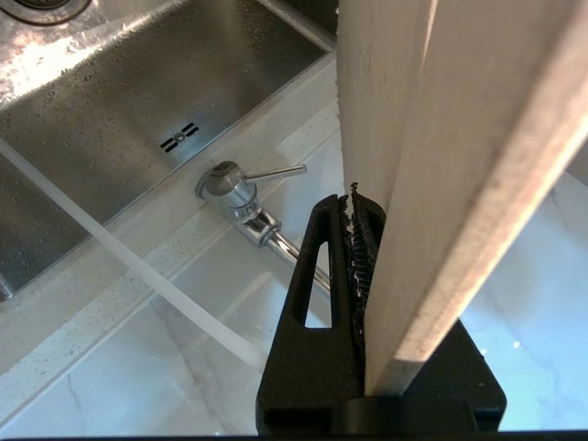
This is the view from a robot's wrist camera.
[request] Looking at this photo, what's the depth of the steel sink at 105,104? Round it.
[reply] 49 centimeters
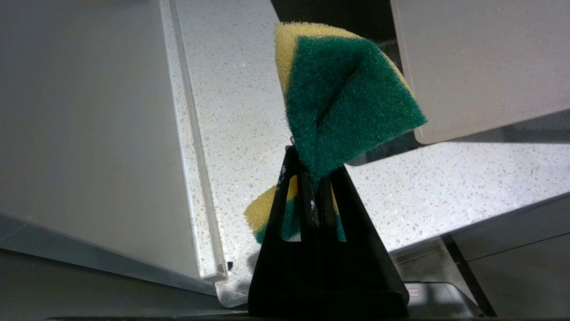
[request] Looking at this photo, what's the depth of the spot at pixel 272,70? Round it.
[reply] 41 centimeters
